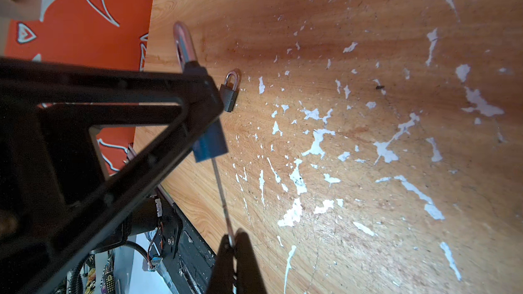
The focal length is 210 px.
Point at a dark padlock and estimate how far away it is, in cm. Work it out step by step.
Location: (229, 93)
Edges: (225, 111), (231, 71)
Apparent size = sqrt((231 - 225)^2 + (111 - 71)^2) = 40 px
Real size: about 5.5 cm
Depth = focal length * real size / apparent size = 210 * 5.5 / 40 = 28.9 cm
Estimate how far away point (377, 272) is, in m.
0.154
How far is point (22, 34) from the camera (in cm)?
49.0
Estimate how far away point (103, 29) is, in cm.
58.3
